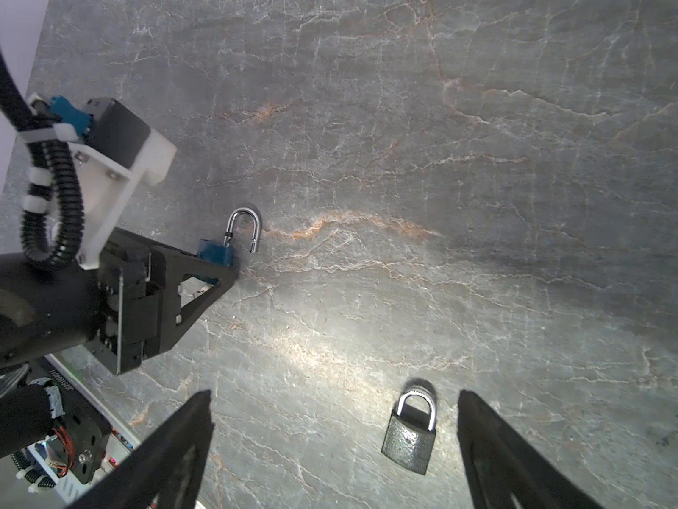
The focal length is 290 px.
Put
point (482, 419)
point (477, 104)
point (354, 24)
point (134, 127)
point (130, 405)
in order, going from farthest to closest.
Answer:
1. point (130, 405)
2. point (354, 24)
3. point (477, 104)
4. point (134, 127)
5. point (482, 419)

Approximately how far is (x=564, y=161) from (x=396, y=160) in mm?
106

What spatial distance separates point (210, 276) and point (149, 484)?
0.580ft

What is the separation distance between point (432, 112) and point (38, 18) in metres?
0.584

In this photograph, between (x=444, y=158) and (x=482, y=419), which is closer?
(x=482, y=419)

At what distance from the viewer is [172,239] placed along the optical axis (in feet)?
0.968

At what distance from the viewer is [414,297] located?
0.213 meters

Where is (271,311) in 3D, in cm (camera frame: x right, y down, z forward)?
(-6.0, 4.7, 25.4)

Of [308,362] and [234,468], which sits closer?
[308,362]

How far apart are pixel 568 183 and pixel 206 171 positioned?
0.298 meters

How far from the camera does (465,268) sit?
202 mm

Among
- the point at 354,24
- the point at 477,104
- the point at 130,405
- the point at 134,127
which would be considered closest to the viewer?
the point at 134,127

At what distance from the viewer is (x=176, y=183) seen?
0.294 m

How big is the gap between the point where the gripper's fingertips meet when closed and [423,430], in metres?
0.139

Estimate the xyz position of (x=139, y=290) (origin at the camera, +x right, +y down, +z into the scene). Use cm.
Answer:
(-12.0, 2.0, 16.9)

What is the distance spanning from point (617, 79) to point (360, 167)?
0.542 ft

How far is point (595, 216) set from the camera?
178 mm

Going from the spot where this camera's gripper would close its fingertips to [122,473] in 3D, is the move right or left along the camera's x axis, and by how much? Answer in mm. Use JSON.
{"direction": "left", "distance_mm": 47}

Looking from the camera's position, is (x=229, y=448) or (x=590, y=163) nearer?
(x=590, y=163)

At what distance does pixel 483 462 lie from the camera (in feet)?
0.265

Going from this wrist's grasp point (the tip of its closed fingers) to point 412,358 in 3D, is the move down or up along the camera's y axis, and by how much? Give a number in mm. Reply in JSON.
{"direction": "down", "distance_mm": 24}

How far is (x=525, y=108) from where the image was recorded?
0.623ft

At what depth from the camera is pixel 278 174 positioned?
0.253m

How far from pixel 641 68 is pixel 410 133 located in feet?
0.444

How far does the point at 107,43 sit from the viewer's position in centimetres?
33.7

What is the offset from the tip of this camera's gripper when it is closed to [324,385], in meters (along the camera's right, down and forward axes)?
(-0.009, 0.053, 0.141)

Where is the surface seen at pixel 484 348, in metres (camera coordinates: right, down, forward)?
(0.098, 0.059, 0.198)
